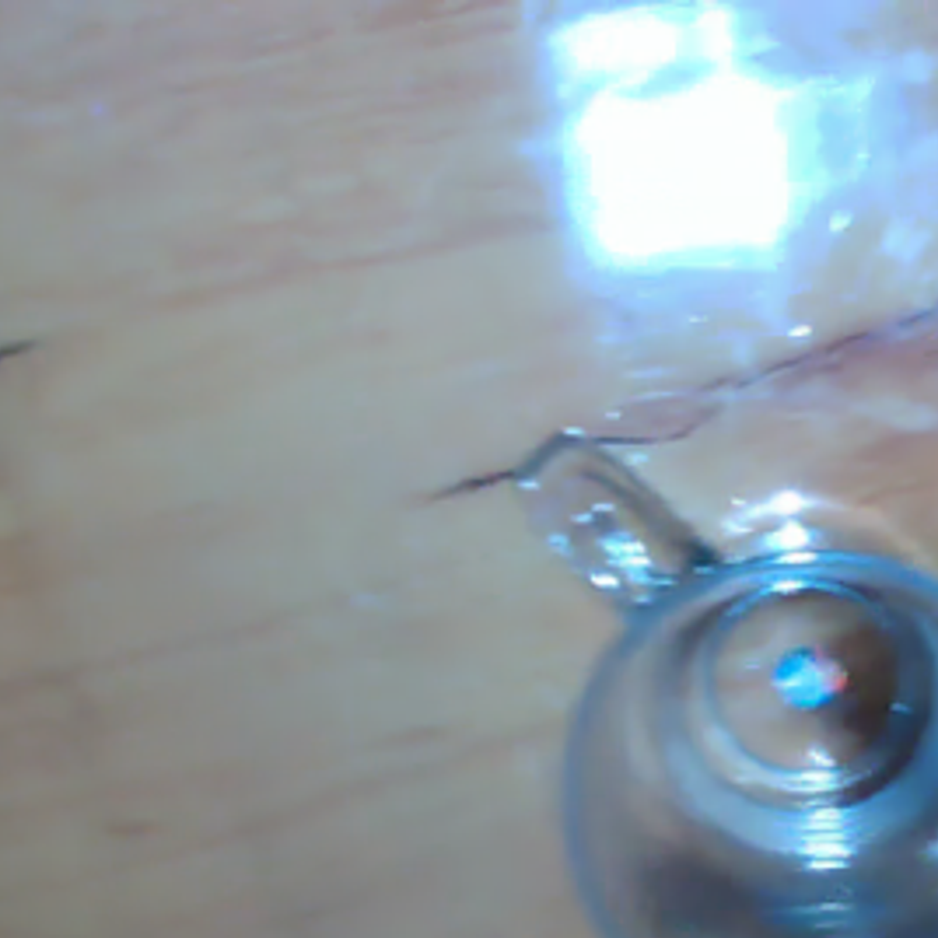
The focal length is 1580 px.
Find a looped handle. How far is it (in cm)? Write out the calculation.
Position in the image: (600, 512)
Edge pixels: (532, 456), (672, 583)
Size in the image = √((672 - 532)² + (583 - 456)²) = 189 px
Real size ≈ 4.8 cm
Depth = focal length · real size / size in the image = 1580 · 4.8 / 189 = 40.1 cm
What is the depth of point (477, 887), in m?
0.42
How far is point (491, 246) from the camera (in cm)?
39.2
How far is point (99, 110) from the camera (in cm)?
39.5
